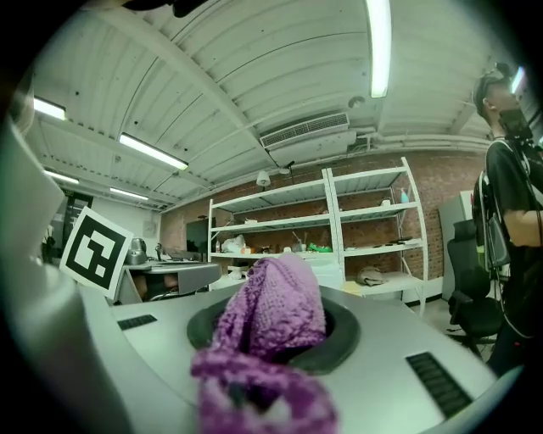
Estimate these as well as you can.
distance camera point (286, 135)
Reply in plain English.
Somewhere near 1.65 m.
Quick check: how far is point (374, 137) from point (286, 135)? Reply in plain English.
I'd say 1.33 m.
Quick sanity check: point (243, 188) more than 4.7 m out from the camera?
Nope
